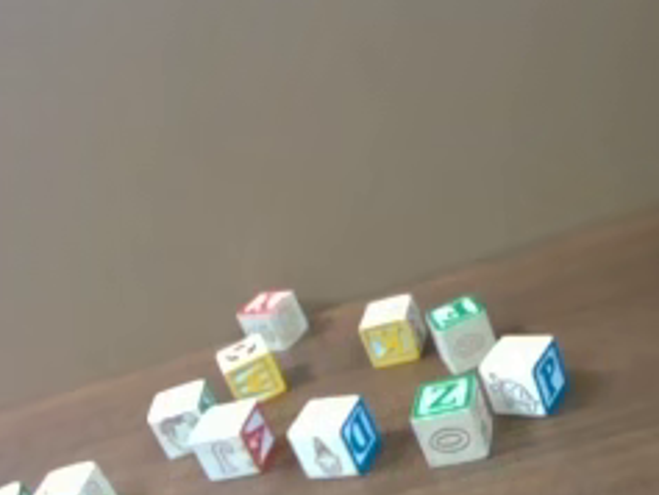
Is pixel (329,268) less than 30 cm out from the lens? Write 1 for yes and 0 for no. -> 0
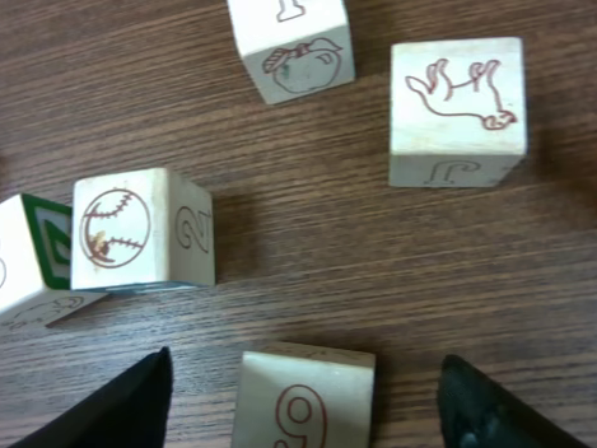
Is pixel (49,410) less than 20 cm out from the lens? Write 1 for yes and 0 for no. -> 1
